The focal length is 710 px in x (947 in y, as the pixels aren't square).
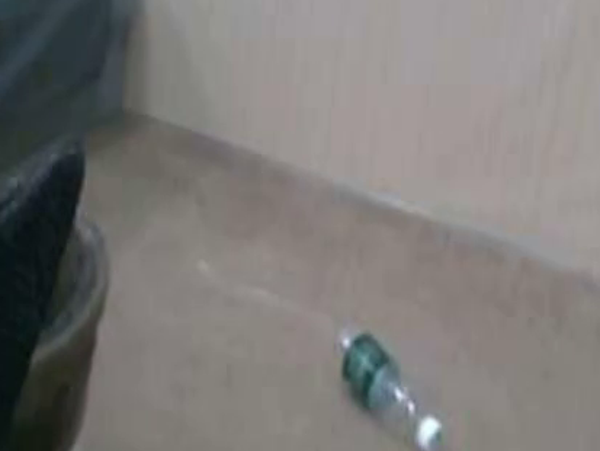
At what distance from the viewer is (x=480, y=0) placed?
1.284 metres

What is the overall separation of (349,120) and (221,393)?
2.174 ft

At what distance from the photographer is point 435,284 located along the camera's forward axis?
3.961 feet

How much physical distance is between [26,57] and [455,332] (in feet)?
2.528

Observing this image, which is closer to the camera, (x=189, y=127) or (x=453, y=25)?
(x=453, y=25)

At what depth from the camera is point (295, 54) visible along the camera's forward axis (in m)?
1.453

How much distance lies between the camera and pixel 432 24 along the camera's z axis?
1.330 meters

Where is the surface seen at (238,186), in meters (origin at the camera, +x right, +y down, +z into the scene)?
(-0.119, -0.058, 1.392)

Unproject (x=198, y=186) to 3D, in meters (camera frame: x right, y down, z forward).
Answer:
(-0.194, -0.057, 1.363)

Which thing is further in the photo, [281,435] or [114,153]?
[114,153]

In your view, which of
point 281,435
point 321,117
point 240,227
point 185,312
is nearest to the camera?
point 281,435

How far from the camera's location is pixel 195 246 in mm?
1183

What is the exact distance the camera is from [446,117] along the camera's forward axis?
1374mm

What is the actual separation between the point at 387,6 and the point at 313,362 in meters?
0.605

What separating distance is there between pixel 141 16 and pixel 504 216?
84.3cm

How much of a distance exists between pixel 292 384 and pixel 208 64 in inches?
29.39

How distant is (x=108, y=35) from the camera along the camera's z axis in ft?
4.629

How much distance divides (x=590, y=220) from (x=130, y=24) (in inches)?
39.86

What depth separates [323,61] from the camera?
4.709ft

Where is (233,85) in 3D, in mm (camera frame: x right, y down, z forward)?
(-145, -229, 1529)

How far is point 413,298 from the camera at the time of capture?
1.161 m

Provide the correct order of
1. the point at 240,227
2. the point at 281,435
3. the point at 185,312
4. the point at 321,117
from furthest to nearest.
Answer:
the point at 321,117 > the point at 240,227 > the point at 185,312 > the point at 281,435
